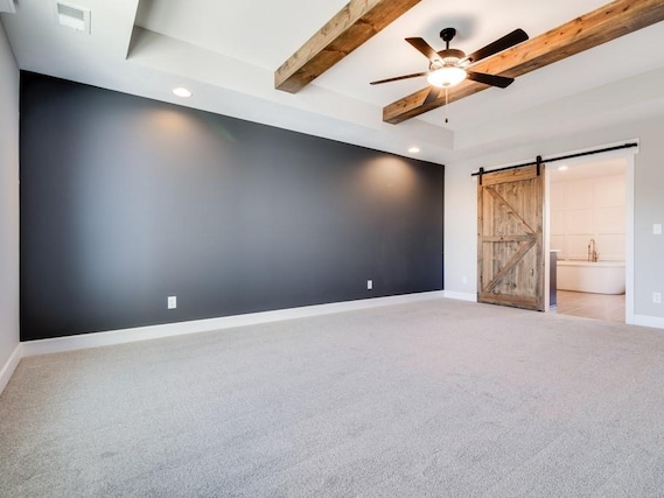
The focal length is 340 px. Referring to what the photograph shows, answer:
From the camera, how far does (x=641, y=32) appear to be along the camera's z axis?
2817 millimetres

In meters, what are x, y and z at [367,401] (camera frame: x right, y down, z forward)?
(0.22, 0.93, 2.09)

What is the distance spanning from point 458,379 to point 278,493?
154 cm

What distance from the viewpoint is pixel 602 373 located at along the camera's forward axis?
8.16 feet

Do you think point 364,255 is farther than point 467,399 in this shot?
Yes

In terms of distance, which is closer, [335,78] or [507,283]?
[335,78]

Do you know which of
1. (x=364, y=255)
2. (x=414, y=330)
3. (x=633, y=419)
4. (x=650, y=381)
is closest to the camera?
(x=633, y=419)

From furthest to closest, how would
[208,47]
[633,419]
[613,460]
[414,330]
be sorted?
1. [414,330]
2. [208,47]
3. [633,419]
4. [613,460]

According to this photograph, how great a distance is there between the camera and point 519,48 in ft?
9.97

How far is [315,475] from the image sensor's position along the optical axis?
1.43m

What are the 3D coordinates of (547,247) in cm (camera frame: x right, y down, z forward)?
(321, -2, 501)

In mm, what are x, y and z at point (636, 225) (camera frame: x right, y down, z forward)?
(3673, -281, 4049)

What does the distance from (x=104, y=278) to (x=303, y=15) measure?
294 centimetres

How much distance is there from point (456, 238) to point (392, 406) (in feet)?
15.2

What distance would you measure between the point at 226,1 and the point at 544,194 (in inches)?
185

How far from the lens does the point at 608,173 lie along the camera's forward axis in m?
7.15

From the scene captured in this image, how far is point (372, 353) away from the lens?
2991mm

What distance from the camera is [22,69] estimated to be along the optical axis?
299 centimetres

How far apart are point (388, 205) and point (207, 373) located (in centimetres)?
381

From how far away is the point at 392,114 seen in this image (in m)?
4.32

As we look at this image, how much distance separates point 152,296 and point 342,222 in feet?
8.52

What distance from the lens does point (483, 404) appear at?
6.68 feet

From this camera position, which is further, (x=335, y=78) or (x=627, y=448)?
(x=335, y=78)
